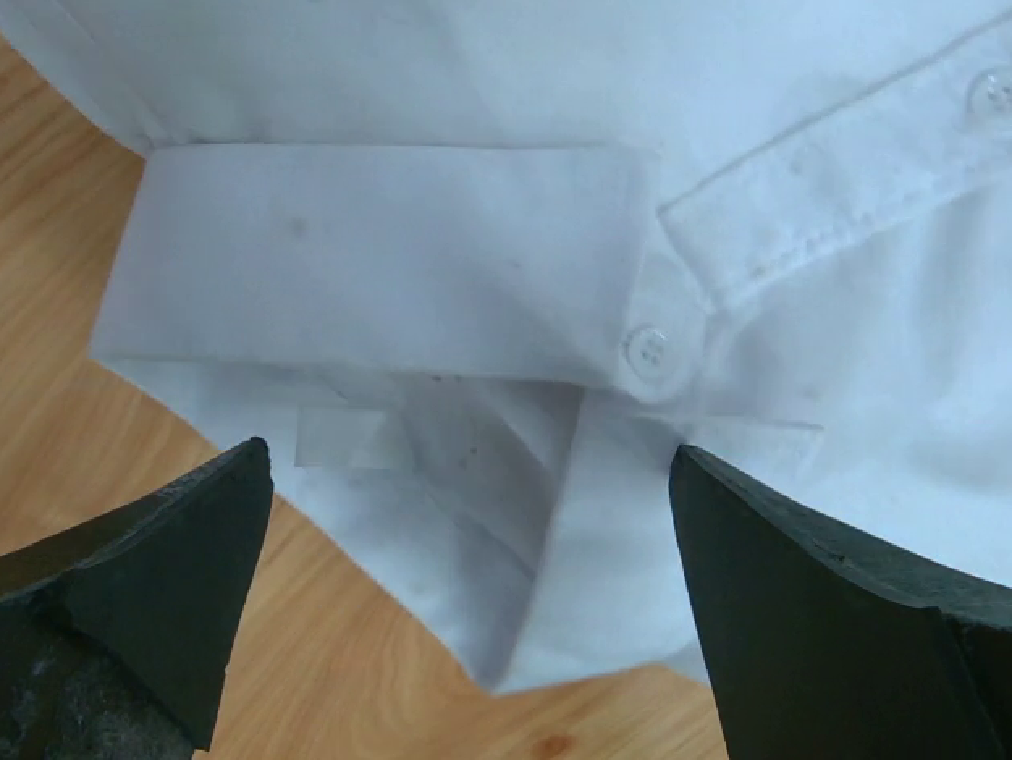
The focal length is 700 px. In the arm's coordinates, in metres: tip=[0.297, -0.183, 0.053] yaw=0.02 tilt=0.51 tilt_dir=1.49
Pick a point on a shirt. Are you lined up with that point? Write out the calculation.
Shirt: pixel (556, 230)
Where the gripper would land: (469, 456)
Error right in the picture ≈ 0.015 m
Error up in the picture ≈ 0.049 m
Picture right, in the arm's axes = (cos(yaw), sin(yaw)) = (cos(0.02), sin(0.02)) = (1.000, 0.020)
Picture up, in the arm's axes = (-sin(yaw), cos(yaw)) = (-0.020, 1.000)
Move = error right * picture right + error up * picture up = 0.015 * (1.000, 0.020) + 0.049 * (-0.020, 1.000) = (0.014, 0.049) m
Target = tip + move = (0.297, -0.183) + (0.014, 0.049) = (0.311, -0.134) m
Length of the move = sqrt(0.014^2 + 0.049^2) = 0.051 m
Lined up (within 0.02 m)? 0.051 >= 0.02, so no
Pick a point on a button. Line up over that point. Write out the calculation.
Button: pixel (999, 92)
Where the gripper would land: (469, 456)
Error right in the picture ≈ 0.104 m
Error up in the picture ≈ 0.075 m
Picture right, in the arm's axes = (cos(yaw), sin(yaw)) = (cos(0.02), sin(0.02)) = (1.000, 0.020)
Picture up, in the arm's axes = (-sin(yaw), cos(yaw)) = (-0.020, 1.000)
Move = error right * picture right + error up * picture up = 0.104 * (1.000, 0.020) + 0.075 * (-0.020, 1.000) = (0.102, 0.077) m
Target = tip + move = (0.297, -0.183) + (0.102, 0.077) = (0.399, -0.106) m
Length of the move = sqrt(0.102^2 + 0.077^2) = 0.128 m
Lined up already (within 0.02 m)? 0.128 >= 0.02, so no
